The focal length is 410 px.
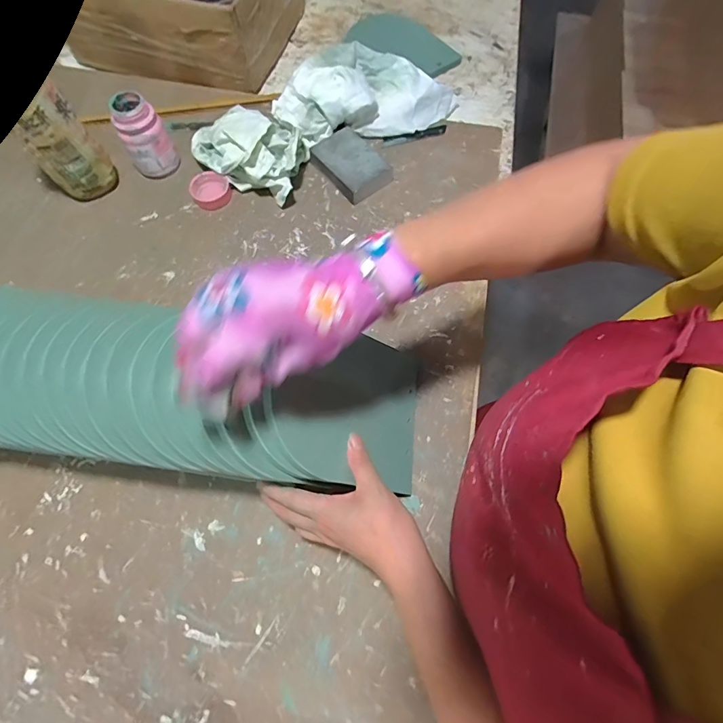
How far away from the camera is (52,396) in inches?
12.54

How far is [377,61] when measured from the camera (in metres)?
0.596

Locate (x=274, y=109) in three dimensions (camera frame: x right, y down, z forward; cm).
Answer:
(-12.2, -35.4, 57.5)

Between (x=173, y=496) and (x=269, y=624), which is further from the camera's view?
(x=173, y=496)

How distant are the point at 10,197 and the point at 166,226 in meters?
0.229

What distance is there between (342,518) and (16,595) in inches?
12.86

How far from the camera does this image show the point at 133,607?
0.381 meters

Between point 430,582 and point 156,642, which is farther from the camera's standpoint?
point 156,642

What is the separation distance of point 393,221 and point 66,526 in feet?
1.657

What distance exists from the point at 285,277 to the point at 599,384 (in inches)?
7.29

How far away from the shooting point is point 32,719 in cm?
35.1

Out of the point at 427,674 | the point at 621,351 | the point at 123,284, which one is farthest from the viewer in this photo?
the point at 123,284

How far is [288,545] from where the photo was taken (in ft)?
1.313

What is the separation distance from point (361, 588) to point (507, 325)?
1.200 meters

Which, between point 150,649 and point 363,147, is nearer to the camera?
point 150,649

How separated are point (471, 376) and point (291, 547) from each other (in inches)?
10.32

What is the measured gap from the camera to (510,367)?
57.03 inches

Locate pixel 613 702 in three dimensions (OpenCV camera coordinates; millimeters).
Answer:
(96, 130, 156)

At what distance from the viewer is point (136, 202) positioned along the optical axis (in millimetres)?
560

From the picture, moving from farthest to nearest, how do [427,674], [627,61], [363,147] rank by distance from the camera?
1. [627,61]
2. [363,147]
3. [427,674]

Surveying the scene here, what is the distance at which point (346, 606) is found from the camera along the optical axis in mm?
382

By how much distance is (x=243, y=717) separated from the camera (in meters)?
0.351

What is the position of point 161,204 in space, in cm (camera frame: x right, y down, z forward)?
(-27.3, -21.5, 56.0)
